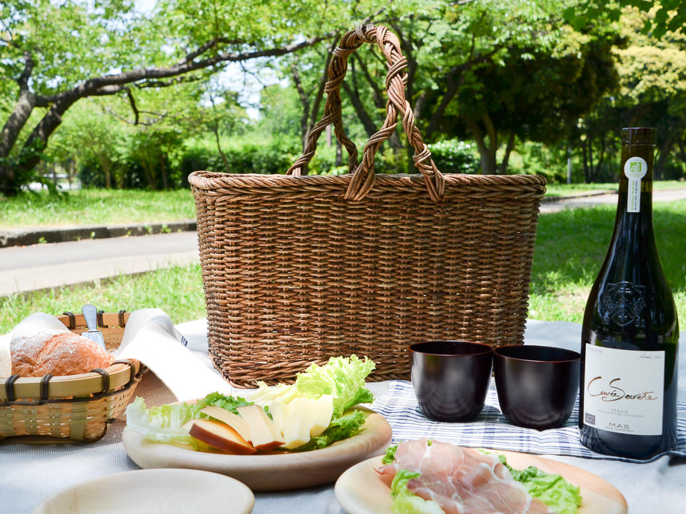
1. Nearer to camera: the wine bottle seen at (631,327), or the white cloth napkin seen at (134,344)?
wine bottle
2. Less than 170 cm from the camera: is that where the surface at (514,253) is?
yes
3. What's the camera depth reading for the wooden round plate seen at (272,462)? I need it in centimeters.
82.1
4. Depth of the dark lacquered cup seen at (536,384) from the viewer? I need it in centimeters.
92.3
5. how far apart the white cloth napkin seen at (134,344) and the crusty bread seen at (56,354)
I need it in centimeters.
10.6
6. Estimate the camera's range to the crusty bread seen at (56,354). I need it in centimeters.
97.9
